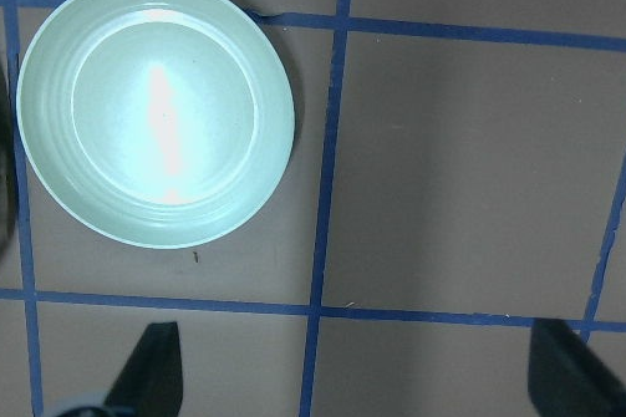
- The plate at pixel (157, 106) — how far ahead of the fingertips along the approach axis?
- About 285 millimetres.
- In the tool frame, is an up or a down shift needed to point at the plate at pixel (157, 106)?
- It's up in the gripper's frame.
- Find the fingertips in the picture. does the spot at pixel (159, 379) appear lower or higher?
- The spot at pixel (159, 379) is lower in the picture.
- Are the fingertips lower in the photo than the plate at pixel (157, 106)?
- Yes.
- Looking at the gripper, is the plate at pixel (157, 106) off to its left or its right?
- I'm going with left.
